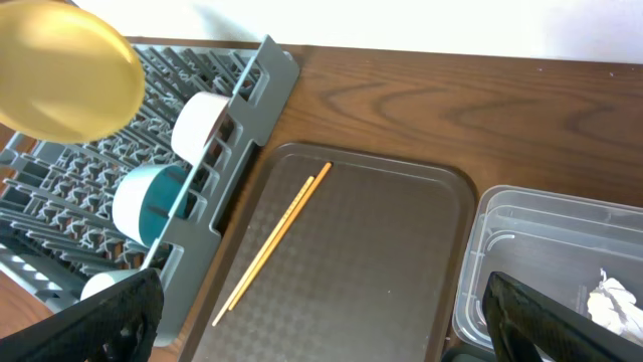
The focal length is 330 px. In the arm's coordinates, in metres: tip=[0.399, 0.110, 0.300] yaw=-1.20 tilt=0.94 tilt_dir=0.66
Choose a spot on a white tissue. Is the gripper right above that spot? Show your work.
White tissue: pixel (615, 312)
Where the gripper would land: (419, 329)
Offset right in the image ~ 0.170 m
Offset up in the image ~ 0.013 m
Image right, in the arm's axes = (cos(yaw), sin(yaw)) = (cos(-1.20), sin(-1.20)) = (0.362, -0.932)
Image up, in the arm's axes = (-sin(yaw), cos(yaw)) = (0.932, 0.362)
Move = offset right * image right + offset up * image up = 0.170 * (0.362, -0.932) + 0.013 * (0.932, 0.362) = (0.074, -0.154) m
Target = tip + move = (0.399, 0.110) + (0.074, -0.154) = (0.473, -0.044) m
Length of the move = sqrt(0.074**2 + (-0.154)**2) = 0.171 m
Lined up (within 0.02 m)? 0.171 >= 0.02, so no
